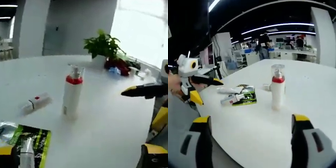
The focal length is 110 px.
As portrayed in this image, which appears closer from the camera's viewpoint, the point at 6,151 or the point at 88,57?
the point at 6,151

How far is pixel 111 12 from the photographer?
2.07m

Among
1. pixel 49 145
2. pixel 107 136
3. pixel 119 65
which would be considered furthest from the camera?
pixel 119 65

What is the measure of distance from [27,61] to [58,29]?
2.54 metres

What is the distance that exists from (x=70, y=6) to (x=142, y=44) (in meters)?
2.21

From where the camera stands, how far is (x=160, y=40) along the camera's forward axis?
5.488 feet

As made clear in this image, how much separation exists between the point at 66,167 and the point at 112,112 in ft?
0.91

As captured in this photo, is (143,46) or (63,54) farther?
(63,54)

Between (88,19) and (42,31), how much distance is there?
3.901 ft

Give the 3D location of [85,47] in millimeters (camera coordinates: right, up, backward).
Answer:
(19, 366, -1047)

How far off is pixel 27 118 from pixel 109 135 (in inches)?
9.88

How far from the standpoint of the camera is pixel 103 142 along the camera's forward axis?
0.855 ft

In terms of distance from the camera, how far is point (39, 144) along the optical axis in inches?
8.29

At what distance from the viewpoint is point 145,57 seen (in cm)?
196.2

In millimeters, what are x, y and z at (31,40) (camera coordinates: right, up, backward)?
(-1265, 1148, -2367)

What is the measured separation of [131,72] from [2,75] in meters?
1.15

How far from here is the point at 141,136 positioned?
30.2 centimetres

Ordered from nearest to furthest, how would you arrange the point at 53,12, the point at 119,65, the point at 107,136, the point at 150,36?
the point at 107,136 → the point at 119,65 → the point at 150,36 → the point at 53,12

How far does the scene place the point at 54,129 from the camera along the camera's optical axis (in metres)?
0.27

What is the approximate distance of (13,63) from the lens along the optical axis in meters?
0.77

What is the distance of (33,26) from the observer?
2214 mm

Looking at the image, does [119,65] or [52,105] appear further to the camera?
[119,65]

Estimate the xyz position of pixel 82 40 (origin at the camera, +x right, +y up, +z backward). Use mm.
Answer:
(-25, 1125, -2640)
